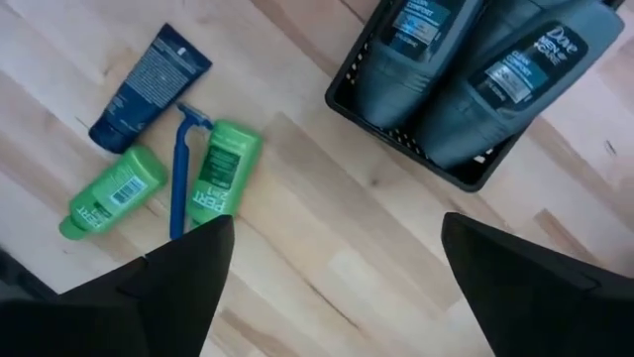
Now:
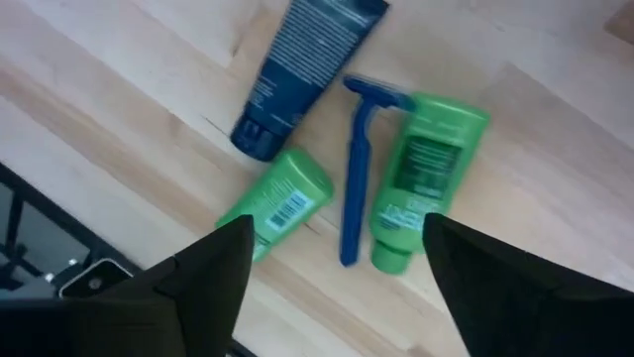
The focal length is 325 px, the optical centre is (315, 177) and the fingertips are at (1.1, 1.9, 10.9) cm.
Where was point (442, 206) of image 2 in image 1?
[229, 194]
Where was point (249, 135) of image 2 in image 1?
[104, 133]
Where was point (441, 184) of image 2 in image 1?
[228, 179]
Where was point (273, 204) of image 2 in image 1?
[117, 185]
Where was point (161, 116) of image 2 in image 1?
[40, 114]
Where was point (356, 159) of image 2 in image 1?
[178, 157]
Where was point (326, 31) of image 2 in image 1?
[167, 72]
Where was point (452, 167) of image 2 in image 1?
[234, 168]
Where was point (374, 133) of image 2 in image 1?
[191, 141]
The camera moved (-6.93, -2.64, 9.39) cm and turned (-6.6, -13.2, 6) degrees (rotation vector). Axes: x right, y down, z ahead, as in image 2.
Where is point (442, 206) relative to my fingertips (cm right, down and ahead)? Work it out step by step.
Match in image 1: (229, 194)
Lens distortion: small
Without the rotation = (229, 194) rotated by (6.6, 13.2, -6) degrees = (306, 161)
Disparity in x = 306 − 442 = -136 px
Pixels from centre = 306 − 315 = -9 px
Depth = (focal length × move right − pixels from centre × move ahead) / disparity = (325 × (-6.93) − (-9) × 9.39) / (-136) = (-2252.25 − (-84.51)) / (-136) = -2167.74 / (-136) = 15.9 cm
Right of the camera = (x − centre x) × depth / focal length = (442 − 315) × 15.9 / 325 = 6.2 cm
Down from the camera = (y − centre y) × depth / focal length = (206 − 177) × 15.9 / 325 = 1.4 cm
From the fingertips = (right, down, depth) − fingertips = (6.2, 1.4, 15.9) − (1.1, 1.9, 10.9) = (5.1, -0.5, 5.0) cm
Between the fingers? no
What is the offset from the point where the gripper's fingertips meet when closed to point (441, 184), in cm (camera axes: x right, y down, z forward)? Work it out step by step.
Match in image 1: (228, 179)
Lens distortion: small
Without the rotation = (228, 179) rotated by (6.6, 13.2, -6) degrees = (303, 147)
Disparity in x = 303 − 441 = -138 px
Pixels from centre = 303 − 315 = -12 px
Depth = (focal length × move right − pixels from centre × move ahead) / disparity = (325 × (-6.93) − (-12) × 9.39) / (-138) = (-2252.25 − (-112.68)) / (-138) = -2139.57 / (-138) = 15.5 cm
Right of the camera = (x − centre x) × depth / focal length = (441 − 315) × 15.5 / 325 = 6.0 cm
Down from the camera = (y − centre y) × depth / focal length = (184 − 177) × 15.5 / 325 = 0.3 cm
From the fingertips = (right, down, depth) − fingertips = (6.0, 0.3, 15.5) − (1.1, 1.9, 10.9) = (4.9, -1.6, 4.6) cm
Between the fingers? no
